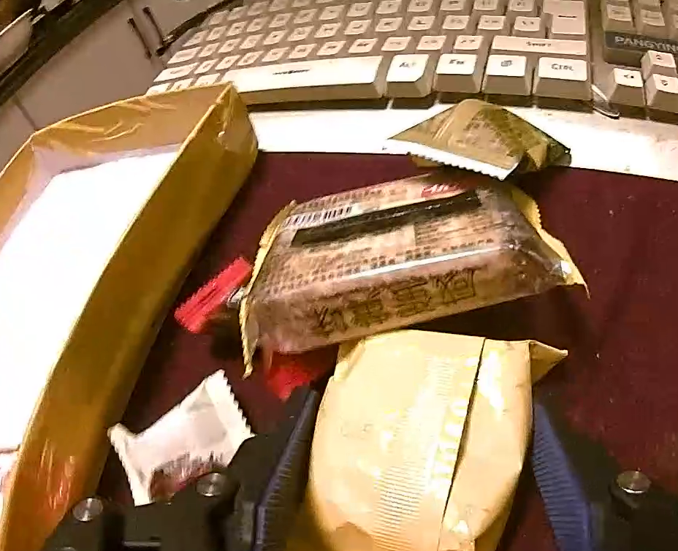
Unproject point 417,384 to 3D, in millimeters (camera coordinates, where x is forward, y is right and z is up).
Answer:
(102, 18, -26)

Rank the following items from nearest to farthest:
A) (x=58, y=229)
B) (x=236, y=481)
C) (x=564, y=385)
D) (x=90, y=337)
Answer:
1. (x=236, y=481)
2. (x=564, y=385)
3. (x=90, y=337)
4. (x=58, y=229)

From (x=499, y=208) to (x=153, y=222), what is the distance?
0.407 feet

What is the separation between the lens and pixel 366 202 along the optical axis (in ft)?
0.478

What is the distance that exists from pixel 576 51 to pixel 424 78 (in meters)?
0.072

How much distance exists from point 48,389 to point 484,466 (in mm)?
131

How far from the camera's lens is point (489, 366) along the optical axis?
10.1 cm

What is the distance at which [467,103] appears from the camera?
0.476 feet

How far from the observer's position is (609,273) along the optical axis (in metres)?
0.129

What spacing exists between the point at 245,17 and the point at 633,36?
9.71 inches

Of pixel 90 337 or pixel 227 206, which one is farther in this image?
pixel 227 206

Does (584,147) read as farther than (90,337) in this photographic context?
Yes

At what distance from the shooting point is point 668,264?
0.404ft

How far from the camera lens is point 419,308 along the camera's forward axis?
112 millimetres

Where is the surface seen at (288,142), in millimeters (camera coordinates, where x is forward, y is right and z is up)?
(223, -27, 67)

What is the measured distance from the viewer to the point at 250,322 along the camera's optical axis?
12.4 cm

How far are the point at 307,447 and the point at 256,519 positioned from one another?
0.099ft

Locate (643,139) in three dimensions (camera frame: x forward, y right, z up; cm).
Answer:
(15.3, 12.7, 5.9)

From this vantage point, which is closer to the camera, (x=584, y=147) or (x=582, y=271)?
(x=582, y=271)

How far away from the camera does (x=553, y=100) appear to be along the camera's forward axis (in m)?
0.176

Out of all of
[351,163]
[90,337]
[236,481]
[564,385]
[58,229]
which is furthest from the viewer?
[58,229]

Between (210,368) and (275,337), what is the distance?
0.164 ft

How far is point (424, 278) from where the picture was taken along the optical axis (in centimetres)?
10.8
